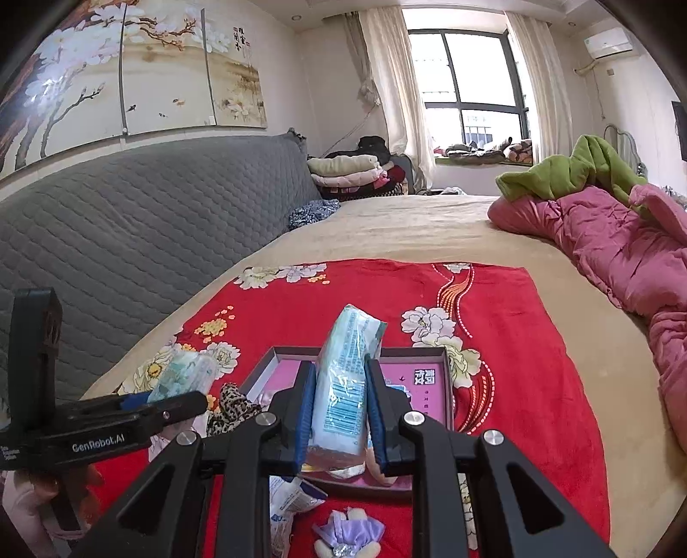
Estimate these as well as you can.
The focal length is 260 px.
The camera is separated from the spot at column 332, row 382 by 106 millimetres.
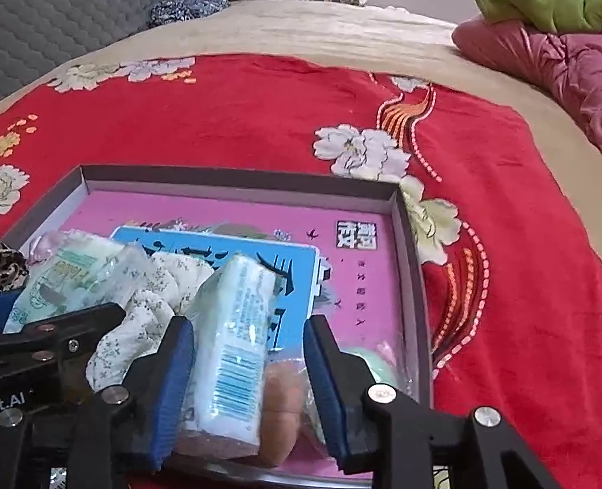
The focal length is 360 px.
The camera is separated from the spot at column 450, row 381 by 183 millimetres.
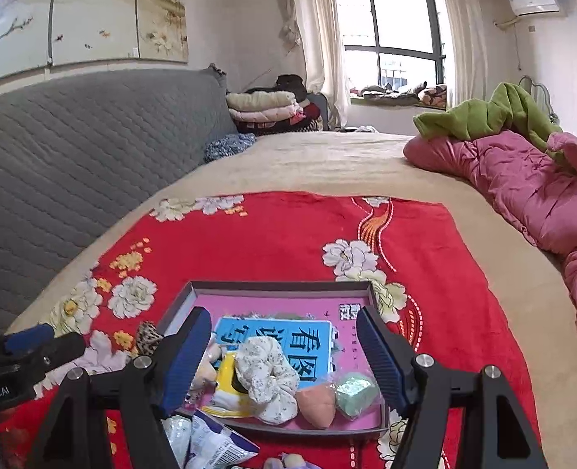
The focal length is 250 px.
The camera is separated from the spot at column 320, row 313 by 354 millimetres.
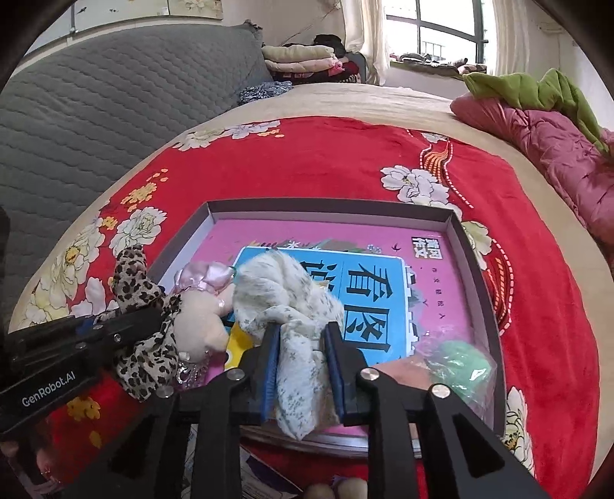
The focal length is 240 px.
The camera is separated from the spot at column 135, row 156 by 527 millimetres.
